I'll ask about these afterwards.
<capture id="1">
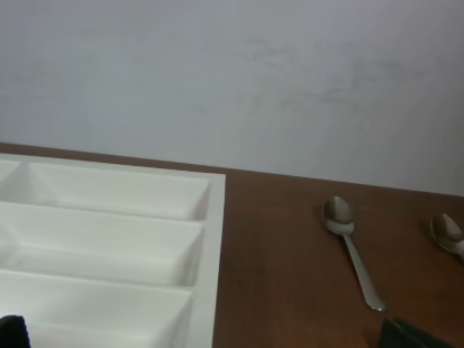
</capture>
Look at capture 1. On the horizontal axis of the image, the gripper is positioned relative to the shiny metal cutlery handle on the left.
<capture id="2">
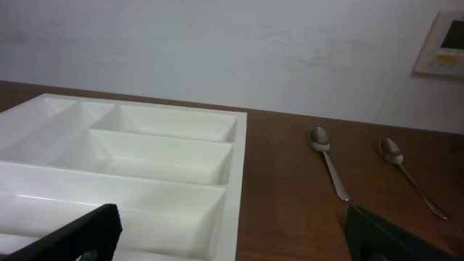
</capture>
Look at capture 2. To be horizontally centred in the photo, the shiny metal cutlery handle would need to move left.
